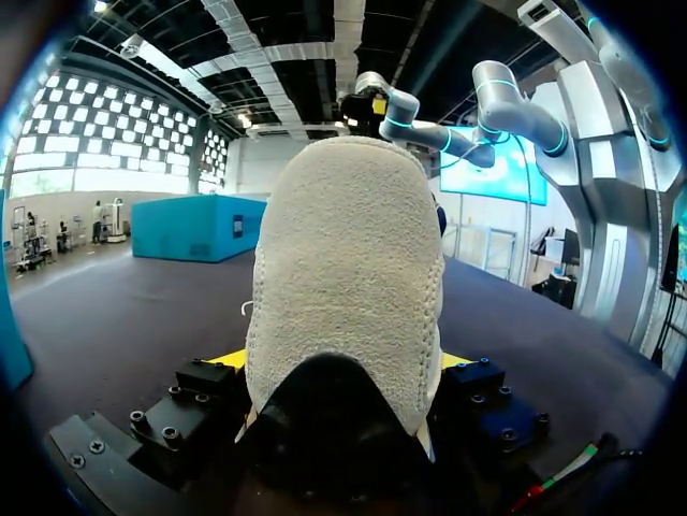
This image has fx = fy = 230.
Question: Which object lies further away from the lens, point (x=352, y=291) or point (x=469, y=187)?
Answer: The farther one is point (x=469, y=187).

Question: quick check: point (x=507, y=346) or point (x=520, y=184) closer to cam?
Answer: That's point (x=507, y=346).

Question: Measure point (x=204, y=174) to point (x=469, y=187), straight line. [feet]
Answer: About 24.7 feet apart.

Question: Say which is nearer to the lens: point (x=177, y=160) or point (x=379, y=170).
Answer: Point (x=379, y=170) is the nearer one.

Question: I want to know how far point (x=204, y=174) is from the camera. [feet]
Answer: Estimated at 20.0 feet.

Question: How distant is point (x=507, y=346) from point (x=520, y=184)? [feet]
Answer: Approximately 6.5 feet.

